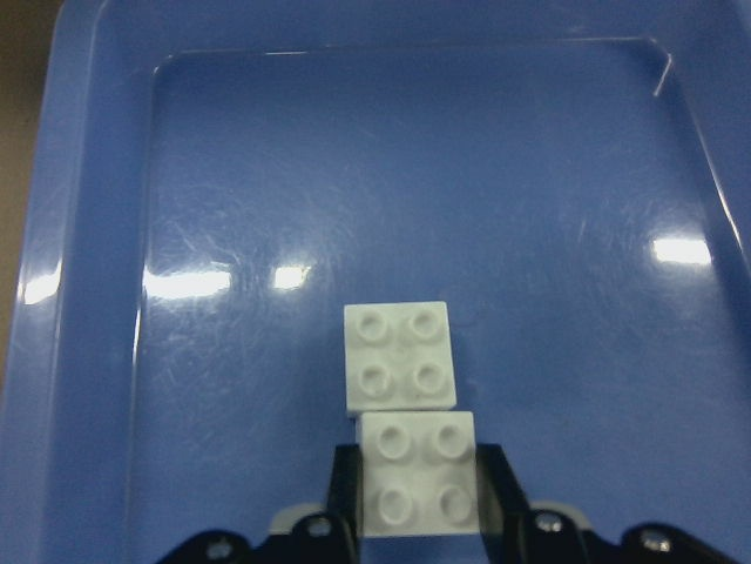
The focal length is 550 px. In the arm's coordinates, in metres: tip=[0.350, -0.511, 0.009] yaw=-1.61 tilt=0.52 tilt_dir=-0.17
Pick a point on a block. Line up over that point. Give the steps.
Block: at (397, 343)
Where the gripper would land: (418, 478)
Error right in the image ≈ -0.006 m
Error up in the image ≈ 0.037 m
Image right, in the arm's axes = (cos(yaw), sin(yaw)) = (cos(-1.61), sin(-1.61)) = (-0.039, -0.999)
Image up, in the arm's axes = (-sin(yaw), cos(yaw)) = (0.999, -0.039)
Move = error right · image right + error up · image up = -0.006 · (-0.039, -0.999) + 0.037 · (0.999, -0.039) = (0.037, 0.005) m
Target = tip + move = (0.350, -0.511) + (0.037, 0.005) = (0.387, -0.506) m
Length of the move = √(0.037² + 0.005²) = 0.037 m
Lined up to begin with (within 0.02 m)? 0.037 ≥ 0.02, so no
